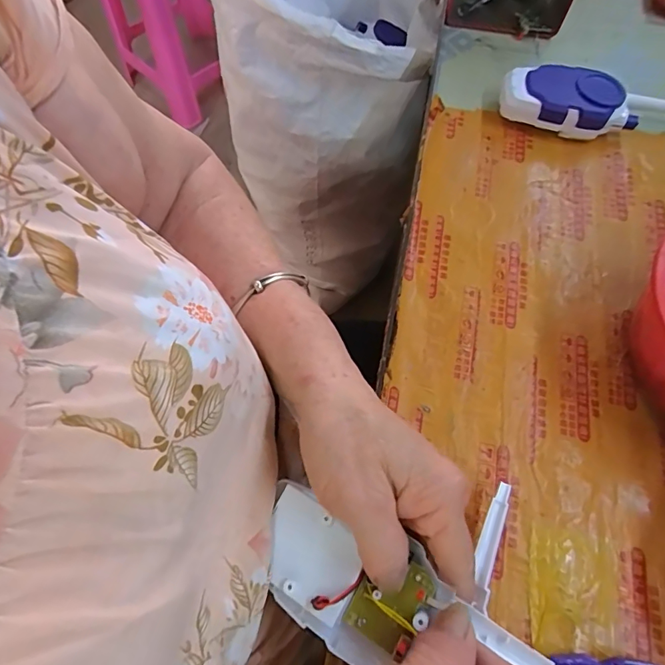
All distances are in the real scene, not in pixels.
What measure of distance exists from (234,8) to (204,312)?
0.429 meters

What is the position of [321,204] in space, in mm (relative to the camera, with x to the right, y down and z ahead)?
(-18, -214, 742)

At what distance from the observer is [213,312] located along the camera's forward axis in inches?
7.99

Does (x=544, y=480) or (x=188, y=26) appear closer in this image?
(x=544, y=480)

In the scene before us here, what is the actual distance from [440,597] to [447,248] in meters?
0.254

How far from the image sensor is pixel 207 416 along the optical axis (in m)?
0.191

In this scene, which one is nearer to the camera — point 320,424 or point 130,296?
point 130,296

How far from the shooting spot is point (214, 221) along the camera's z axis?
0.927 ft

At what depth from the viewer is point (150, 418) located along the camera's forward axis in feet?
0.532

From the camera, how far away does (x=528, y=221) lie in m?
0.373

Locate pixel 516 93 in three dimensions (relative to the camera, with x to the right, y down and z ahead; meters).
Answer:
(0.167, -0.216, 0.401)

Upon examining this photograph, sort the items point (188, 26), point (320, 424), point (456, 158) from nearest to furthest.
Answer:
point (320, 424) < point (456, 158) < point (188, 26)

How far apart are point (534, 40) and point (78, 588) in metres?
0.593

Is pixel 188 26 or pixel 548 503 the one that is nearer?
pixel 548 503

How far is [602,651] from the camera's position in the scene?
0.786 feet

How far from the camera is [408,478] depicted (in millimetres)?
197

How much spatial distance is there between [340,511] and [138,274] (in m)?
0.133

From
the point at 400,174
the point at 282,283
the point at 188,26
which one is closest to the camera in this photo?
the point at 282,283

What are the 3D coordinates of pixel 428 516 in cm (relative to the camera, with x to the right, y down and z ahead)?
(4.4, 8.5, 19.9)

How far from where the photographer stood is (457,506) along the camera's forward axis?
7.82 inches

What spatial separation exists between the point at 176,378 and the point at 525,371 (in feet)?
0.810

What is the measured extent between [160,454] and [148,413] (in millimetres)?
17

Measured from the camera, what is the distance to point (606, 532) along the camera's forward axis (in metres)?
0.268
